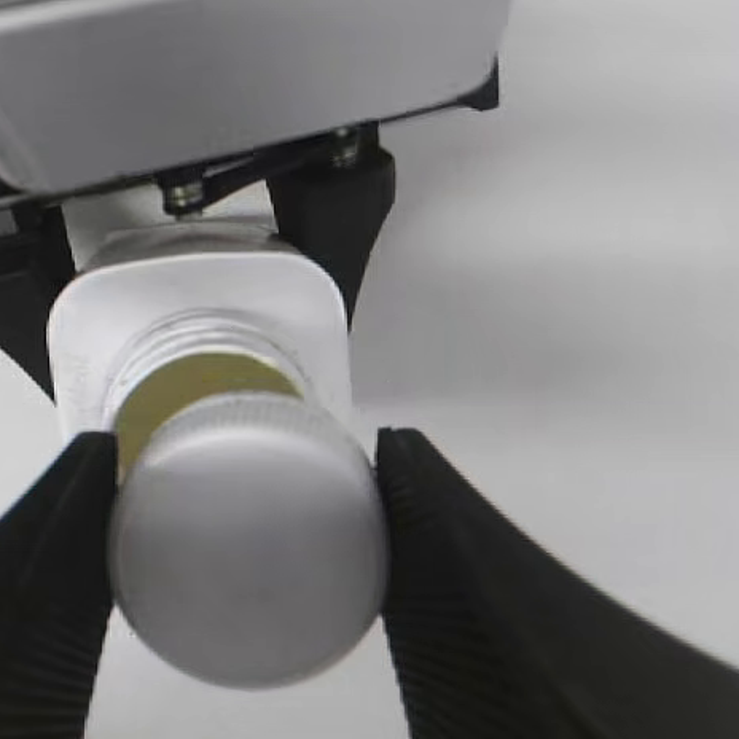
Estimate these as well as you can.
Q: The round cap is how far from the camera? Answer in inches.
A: It's 4.1 in away.
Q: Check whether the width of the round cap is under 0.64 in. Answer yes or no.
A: No.
